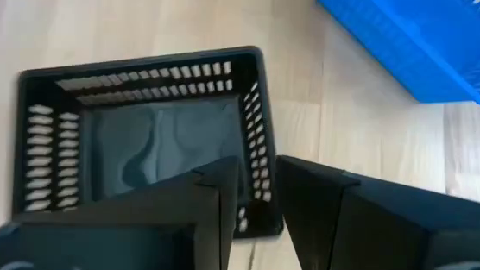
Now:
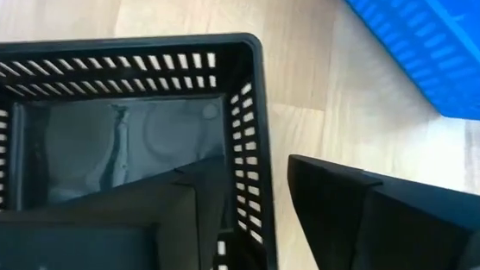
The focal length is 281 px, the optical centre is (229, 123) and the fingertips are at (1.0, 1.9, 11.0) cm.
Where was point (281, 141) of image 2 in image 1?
[286, 131]
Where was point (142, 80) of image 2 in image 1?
[173, 87]
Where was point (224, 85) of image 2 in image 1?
[238, 87]
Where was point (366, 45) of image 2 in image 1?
[352, 49]
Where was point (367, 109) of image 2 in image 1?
[357, 102]
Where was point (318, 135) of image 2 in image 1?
[316, 124]
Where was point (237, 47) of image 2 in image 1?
[246, 57]
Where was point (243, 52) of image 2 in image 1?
[249, 61]
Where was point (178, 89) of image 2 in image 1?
[202, 92]
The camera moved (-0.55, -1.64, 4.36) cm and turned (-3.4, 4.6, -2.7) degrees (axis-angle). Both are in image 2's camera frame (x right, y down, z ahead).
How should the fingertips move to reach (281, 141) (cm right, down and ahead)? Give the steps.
Same point in image 1: (286, 131)
Lens distortion: small
Without the rotation = (286, 131) rotated by (3.4, -4.6, 2.7) degrees = (263, 116)
Shift in y = 116 - 141 = -25 px
Pixels from centre = 116 - 123 = -7 px
Depth = (focal length * move down - pixels from centre * move ahead) / shift = (281 * (-1.64) - (-7) * 4.36) / (-25) = (-460.84 - (-30.52)) / (-25) = -430.32 / (-25) = 17.2 cm
Right of the camera = (x - centre x) * depth / focal length = (281 - 229) * 17.2 / 281 = 3.2 cm
Down from the camera = (y - centre y) * depth / focal length = (141 - 123) * 17.2 / 281 = 1.1 cm
Offset = (right, down, depth) - fingertips = (3.2, 1.1, 17.2) - (1.0, 1.9, 11.0) = (2.2, -0.8, 6.2) cm
If I closed now, would that point be between the fingertips? no
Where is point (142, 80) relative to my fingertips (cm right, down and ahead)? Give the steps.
Same point in image 1: (173, 87)
Lens distortion: small
Without the rotation = (173, 87) rotated by (3.4, -4.6, 2.7) degrees = (151, 66)
Shift in y = 66 - 80 = -14 px
Pixels from centre = 66 - 123 = -57 px
Depth = (focal length * move down - pixels from centre * move ahead) / shift = (281 * (-1.64) - (-57) * 4.36) / (-14) = (-460.84 - (-248.52)) / (-14) = -212.32 / (-14) = 15.2 cm
Right of the camera = (x - centre x) * depth / focal length = (142 - 229) * 15.2 / 281 = -4.7 cm
Down from the camera = (y - centre y) * depth / focal length = (80 - 123) * 15.2 / 281 = -2.3 cm
Offset = (right, down, depth) - fingertips = (-4.7, -2.3, 15.2) - (1.0, 1.9, 11.0) = (-5.7, -4.2, 4.2) cm
If I closed now, would that point be between the fingertips? no
